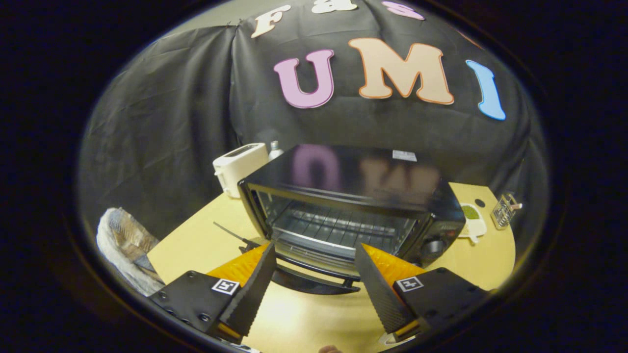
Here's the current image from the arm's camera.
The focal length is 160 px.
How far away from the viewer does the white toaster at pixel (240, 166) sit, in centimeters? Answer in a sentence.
The white toaster at pixel (240, 166) appears at a camera distance of 47.6 centimeters.
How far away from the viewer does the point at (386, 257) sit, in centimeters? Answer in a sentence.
The point at (386, 257) appears at a camera distance of 10.7 centimeters.
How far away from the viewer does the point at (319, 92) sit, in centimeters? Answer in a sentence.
The point at (319, 92) appears at a camera distance of 54.8 centimeters.
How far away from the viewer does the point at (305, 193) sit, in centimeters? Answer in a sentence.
The point at (305, 193) appears at a camera distance of 19.4 centimeters.
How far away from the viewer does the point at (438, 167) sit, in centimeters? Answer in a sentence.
The point at (438, 167) appears at a camera distance of 49.3 centimeters.
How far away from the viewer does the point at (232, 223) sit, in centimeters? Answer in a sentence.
The point at (232, 223) appears at a camera distance of 40.6 centimeters.
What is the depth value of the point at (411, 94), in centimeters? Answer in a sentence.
In this image, the depth of the point at (411, 94) is roughly 39.6 centimeters.
